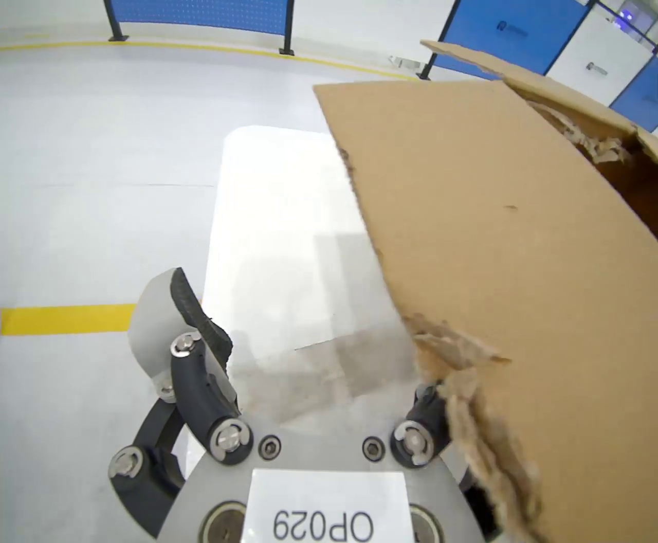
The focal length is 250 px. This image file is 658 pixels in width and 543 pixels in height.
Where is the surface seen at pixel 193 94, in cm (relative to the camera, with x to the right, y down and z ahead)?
(-79.2, -115.4, 147.8)

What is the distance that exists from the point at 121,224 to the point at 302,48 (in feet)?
7.616

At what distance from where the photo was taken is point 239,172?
28.7cm

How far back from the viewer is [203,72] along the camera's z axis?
1.658m

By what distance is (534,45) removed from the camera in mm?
2279

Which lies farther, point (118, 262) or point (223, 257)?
point (118, 262)

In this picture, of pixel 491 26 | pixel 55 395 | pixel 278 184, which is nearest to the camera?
pixel 278 184

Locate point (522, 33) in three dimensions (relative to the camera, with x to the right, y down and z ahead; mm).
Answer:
(2072, -2498, 2191)

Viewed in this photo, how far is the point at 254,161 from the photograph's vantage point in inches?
11.84

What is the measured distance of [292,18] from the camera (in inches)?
75.79

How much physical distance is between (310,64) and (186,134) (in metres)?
1.510

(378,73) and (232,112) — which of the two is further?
(378,73)

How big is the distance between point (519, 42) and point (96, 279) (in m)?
4.019

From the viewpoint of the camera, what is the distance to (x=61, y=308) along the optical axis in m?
0.713

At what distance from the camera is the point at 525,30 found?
85.03 inches

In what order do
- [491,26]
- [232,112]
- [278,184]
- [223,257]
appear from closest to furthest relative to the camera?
[223,257], [278,184], [232,112], [491,26]

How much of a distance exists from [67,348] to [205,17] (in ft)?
8.536

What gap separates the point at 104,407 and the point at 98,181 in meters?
0.924

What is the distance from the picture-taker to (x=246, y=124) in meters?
1.404

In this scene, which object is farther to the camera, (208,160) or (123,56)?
(123,56)

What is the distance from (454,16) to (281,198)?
126.60 inches

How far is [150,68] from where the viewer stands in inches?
62.08

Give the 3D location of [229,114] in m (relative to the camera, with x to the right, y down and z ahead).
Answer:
(-0.540, -0.975, 1.427)
